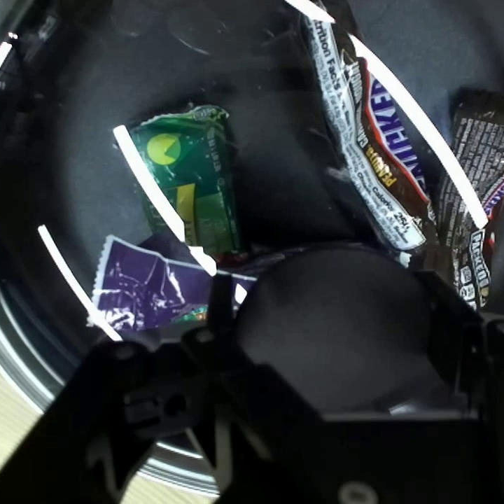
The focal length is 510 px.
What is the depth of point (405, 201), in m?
0.233
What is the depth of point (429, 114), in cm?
23.8
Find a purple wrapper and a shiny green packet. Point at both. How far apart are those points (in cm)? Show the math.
Purple wrapper: pixel (152, 288), depth: about 20.7 cm
Shiny green packet: pixel (180, 138), depth: about 22.0 cm
Difference across the image: about 6.4 cm
Depth difference = 22.0 - 20.7 = 1.3 cm
Distance = sqrt(difference across the image^2 + depth difference^2) = sqrt(6.4^2 + 1.3^2) = 6.5 cm
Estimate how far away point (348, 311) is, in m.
0.146
